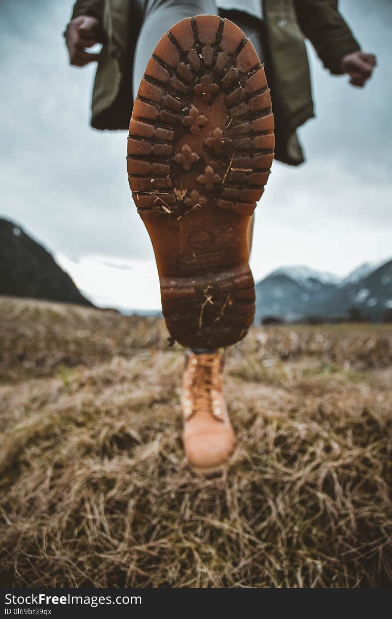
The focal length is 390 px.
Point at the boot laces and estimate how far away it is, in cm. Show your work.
Pixel: (204, 385)
Edges: (204, 409), (206, 355)
Size in the image = sqrt((206 - 204)**2 + (409 - 355)**2) = 54 px
Real size ~ 12.9 cm
Depth = focal length * real size / size in the image = 390 * 12.9 / 54 = 93.2 cm
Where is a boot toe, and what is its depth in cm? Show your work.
Pixel: (209, 447)
Edges: (186, 454), (234, 439)
Size in the image = sqrt((234 - 186)**2 + (454 - 439)**2) = 50 px
Real size ~ 10.1 cm
Depth = focal length * real size / size in the image = 390 * 10.1 / 50 = 78.8 cm
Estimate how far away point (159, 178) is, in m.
0.610
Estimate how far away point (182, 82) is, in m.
0.599
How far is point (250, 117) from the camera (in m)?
0.612
